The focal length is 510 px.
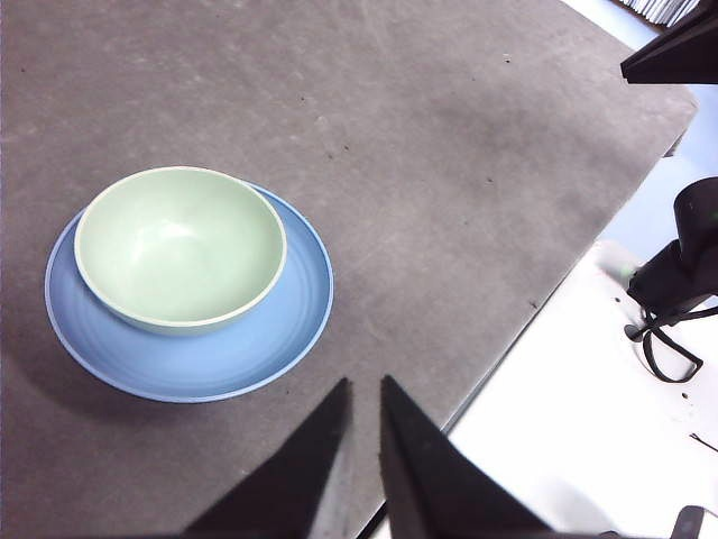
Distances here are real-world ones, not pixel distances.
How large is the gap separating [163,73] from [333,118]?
0.180 meters

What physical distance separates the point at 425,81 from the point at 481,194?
0.630 feet

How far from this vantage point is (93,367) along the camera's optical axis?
0.324 meters

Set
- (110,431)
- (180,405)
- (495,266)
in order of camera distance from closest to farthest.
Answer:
(110,431), (180,405), (495,266)

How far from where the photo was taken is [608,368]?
0.463m

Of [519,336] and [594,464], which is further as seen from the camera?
[519,336]

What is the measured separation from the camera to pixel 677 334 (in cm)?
50.6

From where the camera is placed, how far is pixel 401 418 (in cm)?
9.8

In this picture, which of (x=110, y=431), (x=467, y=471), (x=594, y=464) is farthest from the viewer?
(x=594, y=464)

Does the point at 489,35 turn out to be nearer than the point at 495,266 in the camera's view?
No

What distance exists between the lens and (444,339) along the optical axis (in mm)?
436

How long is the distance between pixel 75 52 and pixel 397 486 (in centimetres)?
57.4

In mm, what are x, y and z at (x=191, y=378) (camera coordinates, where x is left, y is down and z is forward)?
(121, 75, 351)

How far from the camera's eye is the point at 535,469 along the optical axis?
39.2 centimetres

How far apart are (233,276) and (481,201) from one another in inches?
11.20

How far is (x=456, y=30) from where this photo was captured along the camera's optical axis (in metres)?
0.746

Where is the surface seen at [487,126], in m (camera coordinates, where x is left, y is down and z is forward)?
(-0.148, -0.178, 0.632)

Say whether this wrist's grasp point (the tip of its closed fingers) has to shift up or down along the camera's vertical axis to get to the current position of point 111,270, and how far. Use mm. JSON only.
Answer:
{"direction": "up", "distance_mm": 30}

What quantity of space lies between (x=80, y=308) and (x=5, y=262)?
74mm

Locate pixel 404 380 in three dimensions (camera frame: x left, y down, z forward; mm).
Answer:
(-29, 87, 405)

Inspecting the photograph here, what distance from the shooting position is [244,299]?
0.384 m

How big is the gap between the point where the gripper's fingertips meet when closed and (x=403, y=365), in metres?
0.294

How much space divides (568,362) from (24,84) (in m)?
0.556

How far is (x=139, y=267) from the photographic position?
377 mm

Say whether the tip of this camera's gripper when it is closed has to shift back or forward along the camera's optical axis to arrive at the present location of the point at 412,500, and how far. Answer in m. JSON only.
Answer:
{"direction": "back", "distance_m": 0.045}

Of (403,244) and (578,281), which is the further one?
(578,281)

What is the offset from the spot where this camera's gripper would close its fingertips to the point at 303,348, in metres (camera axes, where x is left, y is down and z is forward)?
(0.047, 0.027, 0.246)
